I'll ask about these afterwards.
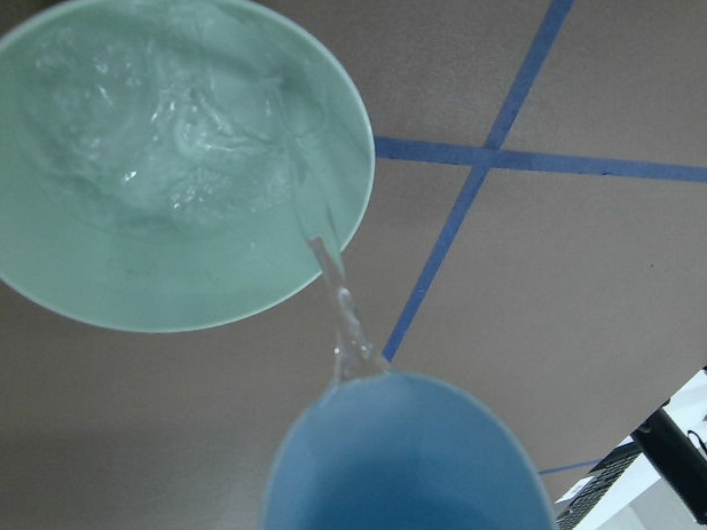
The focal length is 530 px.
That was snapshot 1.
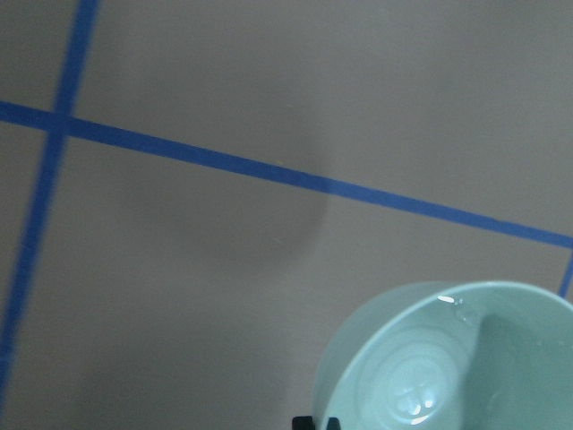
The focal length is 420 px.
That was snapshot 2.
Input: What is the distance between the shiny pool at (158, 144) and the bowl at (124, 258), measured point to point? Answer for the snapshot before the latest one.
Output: 44 mm
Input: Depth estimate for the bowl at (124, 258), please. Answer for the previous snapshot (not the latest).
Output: Close to 196 mm.
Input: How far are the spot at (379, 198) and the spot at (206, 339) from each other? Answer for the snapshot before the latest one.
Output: approx 113 mm
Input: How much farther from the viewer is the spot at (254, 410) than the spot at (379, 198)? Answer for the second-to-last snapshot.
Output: The spot at (254, 410) sits 83 mm further back.
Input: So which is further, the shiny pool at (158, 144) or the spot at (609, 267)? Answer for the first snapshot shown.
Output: That's the spot at (609, 267).
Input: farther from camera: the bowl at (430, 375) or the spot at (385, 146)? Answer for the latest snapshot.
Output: Probably the spot at (385, 146).
